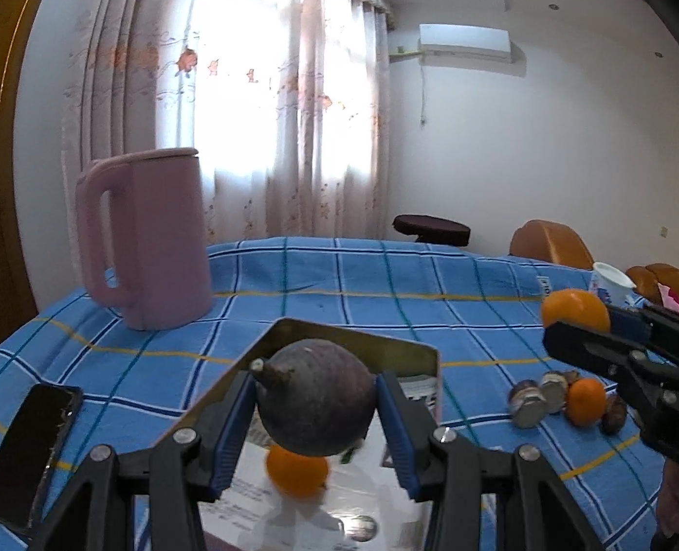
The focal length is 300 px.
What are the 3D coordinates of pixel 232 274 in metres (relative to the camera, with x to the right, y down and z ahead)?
(-0.163, -0.003, 0.435)

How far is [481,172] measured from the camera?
223.3cm

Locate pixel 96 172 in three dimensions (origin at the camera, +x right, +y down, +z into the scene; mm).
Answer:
(-227, -106, 201)

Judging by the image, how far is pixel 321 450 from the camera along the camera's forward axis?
3.81 inches

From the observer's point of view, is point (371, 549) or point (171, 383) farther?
point (171, 383)

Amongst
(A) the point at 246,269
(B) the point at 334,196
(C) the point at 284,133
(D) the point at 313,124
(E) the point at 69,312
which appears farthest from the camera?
(B) the point at 334,196

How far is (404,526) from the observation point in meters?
0.125

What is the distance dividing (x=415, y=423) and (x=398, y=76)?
2.915 metres

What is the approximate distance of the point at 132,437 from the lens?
158 mm

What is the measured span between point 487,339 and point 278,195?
1.261 meters

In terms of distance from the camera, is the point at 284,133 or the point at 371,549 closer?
the point at 371,549

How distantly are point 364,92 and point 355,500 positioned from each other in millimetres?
2357

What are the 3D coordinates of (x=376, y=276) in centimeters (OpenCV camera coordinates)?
(5.5, 0.1, 44.4)

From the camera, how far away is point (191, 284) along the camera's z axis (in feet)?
1.087

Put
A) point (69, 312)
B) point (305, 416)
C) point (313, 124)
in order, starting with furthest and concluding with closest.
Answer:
1. point (313, 124)
2. point (69, 312)
3. point (305, 416)

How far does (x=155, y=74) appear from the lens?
0.667 meters

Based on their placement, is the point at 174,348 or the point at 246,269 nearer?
the point at 174,348

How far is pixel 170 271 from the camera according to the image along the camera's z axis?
0.999 feet

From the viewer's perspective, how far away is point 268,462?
0.142 metres

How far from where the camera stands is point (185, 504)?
0.044m

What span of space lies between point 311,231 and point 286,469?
1556 mm

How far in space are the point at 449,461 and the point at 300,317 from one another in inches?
12.17

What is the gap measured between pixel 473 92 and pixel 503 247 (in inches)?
54.12
